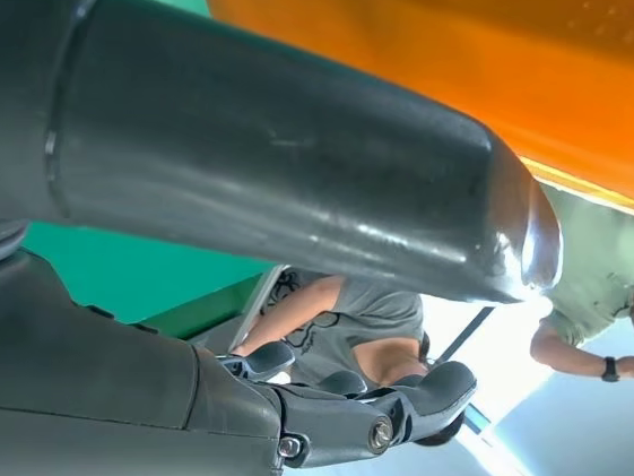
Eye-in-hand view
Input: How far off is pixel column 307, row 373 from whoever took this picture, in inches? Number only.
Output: 43
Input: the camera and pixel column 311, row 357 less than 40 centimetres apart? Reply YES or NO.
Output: NO
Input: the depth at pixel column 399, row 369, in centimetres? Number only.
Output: 96
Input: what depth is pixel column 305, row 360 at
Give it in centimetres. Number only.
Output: 107
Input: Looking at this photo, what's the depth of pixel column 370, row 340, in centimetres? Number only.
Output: 101
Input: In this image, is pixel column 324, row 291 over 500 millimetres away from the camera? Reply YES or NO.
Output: YES
